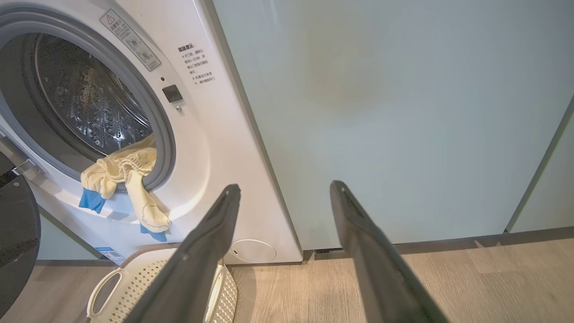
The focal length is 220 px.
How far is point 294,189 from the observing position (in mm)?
389

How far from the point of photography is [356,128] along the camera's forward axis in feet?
1.005

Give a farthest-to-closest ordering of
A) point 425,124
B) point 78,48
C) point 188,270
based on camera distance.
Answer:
point 78,48 > point 425,124 > point 188,270

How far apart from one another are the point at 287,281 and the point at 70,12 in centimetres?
63.0

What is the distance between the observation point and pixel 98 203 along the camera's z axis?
43.3 centimetres

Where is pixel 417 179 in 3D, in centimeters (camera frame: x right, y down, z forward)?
(21.3, 2.7, 35.6)

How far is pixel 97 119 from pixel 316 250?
1.988 feet

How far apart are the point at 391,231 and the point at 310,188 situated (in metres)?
0.207

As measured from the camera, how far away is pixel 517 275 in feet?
1.432

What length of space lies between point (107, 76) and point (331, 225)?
52.8 cm

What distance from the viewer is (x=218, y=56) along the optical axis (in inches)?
10.20

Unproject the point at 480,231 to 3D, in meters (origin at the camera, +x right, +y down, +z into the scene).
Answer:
(0.393, 0.138, 0.430)

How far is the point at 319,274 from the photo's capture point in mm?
537

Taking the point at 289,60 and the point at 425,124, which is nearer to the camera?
the point at 289,60

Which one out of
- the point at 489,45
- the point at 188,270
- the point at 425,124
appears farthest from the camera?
the point at 425,124

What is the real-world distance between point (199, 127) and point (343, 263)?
1.522 feet

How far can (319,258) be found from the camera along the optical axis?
1.860 ft

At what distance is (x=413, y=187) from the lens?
367 mm

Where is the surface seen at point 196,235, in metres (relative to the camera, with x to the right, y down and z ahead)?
(-0.031, 0.025, 0.073)

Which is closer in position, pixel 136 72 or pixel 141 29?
pixel 141 29

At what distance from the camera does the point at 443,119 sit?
28.9 centimetres

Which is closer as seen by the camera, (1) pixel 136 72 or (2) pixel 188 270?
(2) pixel 188 270

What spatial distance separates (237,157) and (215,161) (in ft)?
0.129
